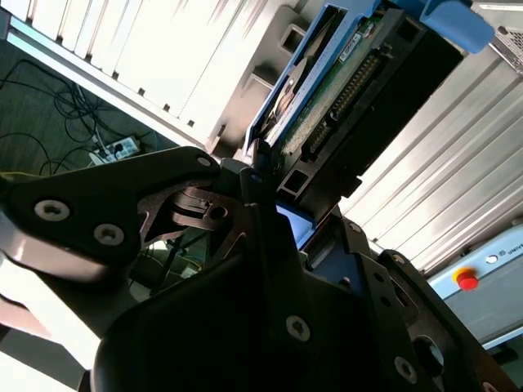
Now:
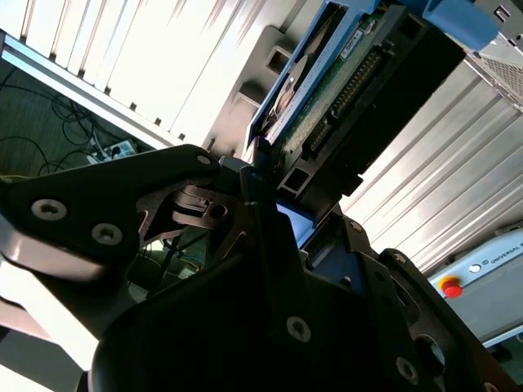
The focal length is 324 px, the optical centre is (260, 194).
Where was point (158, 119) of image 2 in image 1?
[166, 105]
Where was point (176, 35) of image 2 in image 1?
[188, 16]
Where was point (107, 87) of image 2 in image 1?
[115, 72]
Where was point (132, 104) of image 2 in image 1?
[141, 89]
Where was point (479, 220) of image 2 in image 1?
[495, 210]
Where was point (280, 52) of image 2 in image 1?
[296, 31]
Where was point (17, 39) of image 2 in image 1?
[23, 21]
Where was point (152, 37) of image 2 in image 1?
[162, 19]
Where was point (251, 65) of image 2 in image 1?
[264, 47]
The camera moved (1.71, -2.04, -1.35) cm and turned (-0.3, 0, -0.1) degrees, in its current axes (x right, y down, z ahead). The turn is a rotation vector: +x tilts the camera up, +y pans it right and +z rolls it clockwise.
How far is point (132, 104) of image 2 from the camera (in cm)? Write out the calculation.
In image 1: (141, 89)
Lens distortion: small
Without the rotation = (141, 89) rotated by (0.3, 0, 0.1) degrees = (141, 87)
Shift in y = 87 - 104 = -17 px
Pixels from centre = 87 - 194 = -107 px
Depth = (focal length · move down - pixels from centre · move ahead) / shift = (324 · (-2.04) - (-107) · (-1.35)) / (-17) = (-660.96 - 144.45) / (-17) = -805.41 / (-17) = 47.4 cm
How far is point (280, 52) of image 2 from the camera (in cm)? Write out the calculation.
In image 1: (296, 31)
Lens distortion: small
Without the rotation = (296, 31) rotated by (0.3, 0, 0.1) degrees = (296, 29)
Shift in y = 29 - 52 = -23 px
Pixels from centre = 29 - 194 = -165 px
Depth = (focal length · move down - pixels from centre · move ahead) / shift = (324 · (-2.04) - (-165) · (-1.35)) / (-23) = (-660.96 - 222.75) / (-23) = -883.71 / (-23) = 38.4 cm
